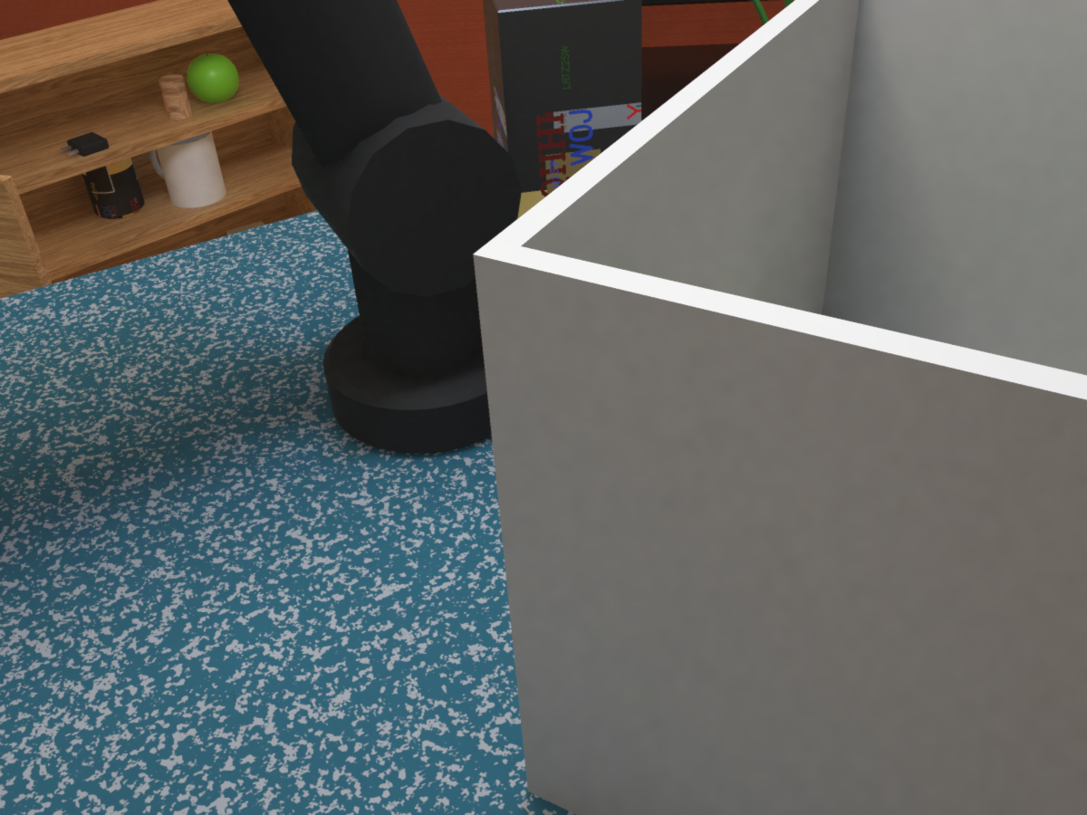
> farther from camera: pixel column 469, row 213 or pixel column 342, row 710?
Pixel column 469, row 213 sits farther back.
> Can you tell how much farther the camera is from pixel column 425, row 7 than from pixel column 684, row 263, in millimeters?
Estimated 2385 millimetres.
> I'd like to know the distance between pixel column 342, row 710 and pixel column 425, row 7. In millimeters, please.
I'd say 2604 millimetres.
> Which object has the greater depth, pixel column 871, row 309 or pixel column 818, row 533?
Farther: pixel column 871, row 309
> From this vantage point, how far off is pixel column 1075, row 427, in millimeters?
It's 205 millimetres away.
